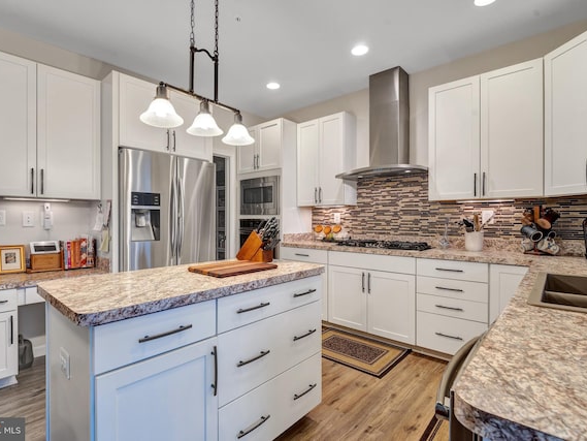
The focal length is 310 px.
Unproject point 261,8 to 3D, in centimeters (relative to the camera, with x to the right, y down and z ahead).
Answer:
(-24, -155, 227)

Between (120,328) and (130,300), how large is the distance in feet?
0.37

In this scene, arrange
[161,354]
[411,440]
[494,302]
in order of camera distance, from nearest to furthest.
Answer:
[161,354]
[411,440]
[494,302]

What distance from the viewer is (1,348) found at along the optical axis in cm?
214

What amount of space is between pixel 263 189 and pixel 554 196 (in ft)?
9.46

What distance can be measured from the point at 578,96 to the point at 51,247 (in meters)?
4.27

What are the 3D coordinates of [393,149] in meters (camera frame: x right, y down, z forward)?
(1.06, -0.76, 3.34)

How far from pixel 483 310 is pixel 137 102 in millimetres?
3472

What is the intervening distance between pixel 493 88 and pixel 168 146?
9.86 feet

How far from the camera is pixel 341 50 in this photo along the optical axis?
2.88m

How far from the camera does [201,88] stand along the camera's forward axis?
3.65 m

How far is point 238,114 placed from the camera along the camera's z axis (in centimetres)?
196

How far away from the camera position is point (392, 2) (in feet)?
7.33

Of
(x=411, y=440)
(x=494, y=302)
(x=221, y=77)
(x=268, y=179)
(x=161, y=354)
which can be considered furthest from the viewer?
(x=268, y=179)

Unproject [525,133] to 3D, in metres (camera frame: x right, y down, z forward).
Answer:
(1.84, -0.69, 2.52)

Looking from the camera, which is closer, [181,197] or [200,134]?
[200,134]

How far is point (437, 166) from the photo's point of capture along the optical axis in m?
2.99

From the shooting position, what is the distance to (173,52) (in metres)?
2.87

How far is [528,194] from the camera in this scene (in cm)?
251

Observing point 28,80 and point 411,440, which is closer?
point 411,440

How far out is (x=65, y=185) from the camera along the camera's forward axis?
8.66 ft

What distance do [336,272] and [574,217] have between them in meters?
2.02

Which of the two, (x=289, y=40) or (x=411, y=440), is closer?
(x=411, y=440)
